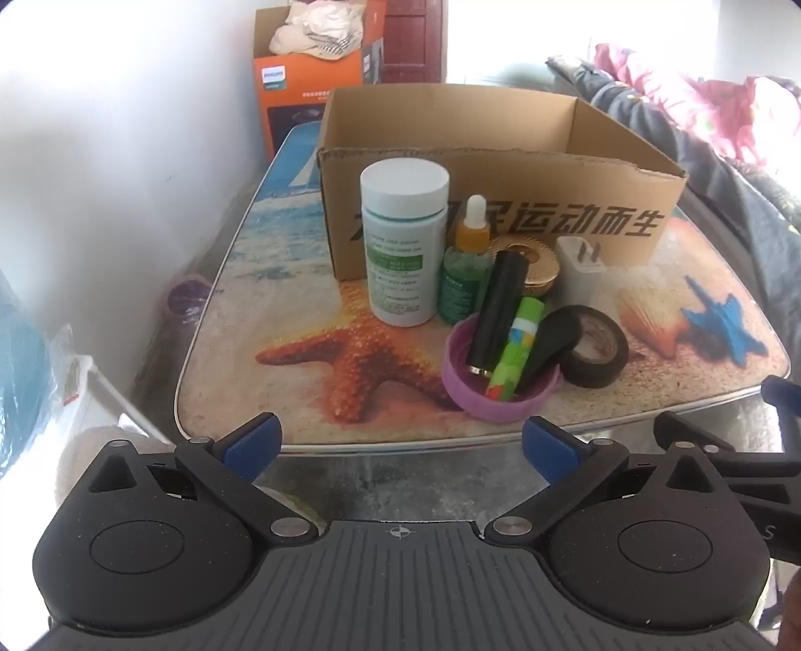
Quick one: tapping the black tape roll to move it farther from the white pill bottle at (403,246). left or right side, as seen in the image?
Left.

If the white pill bottle at (403,246) and the black tape roll traded places, would the white pill bottle at (403,246) then be on the right or left of the black tape roll in the photo?
Right.

Using screen coordinates where y increases downward, is the dy needed to move a cursor from the black tape roll to the white pill bottle at (403,246) negative or positive?
Negative.

